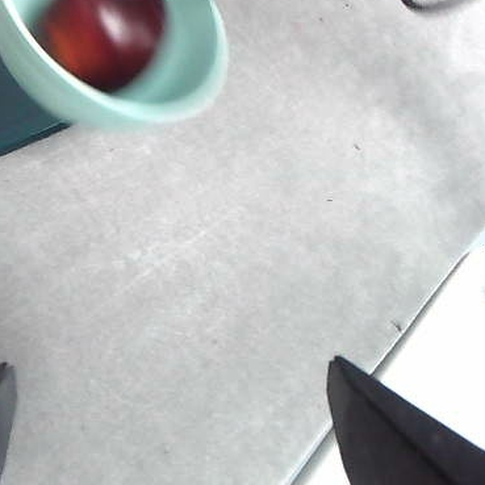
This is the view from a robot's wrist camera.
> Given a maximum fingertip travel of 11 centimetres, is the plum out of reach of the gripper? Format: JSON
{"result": true}
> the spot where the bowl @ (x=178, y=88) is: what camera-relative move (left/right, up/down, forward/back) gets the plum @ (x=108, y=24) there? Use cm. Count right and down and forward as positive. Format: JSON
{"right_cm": 3.8, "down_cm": 3.1, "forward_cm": 1.3}
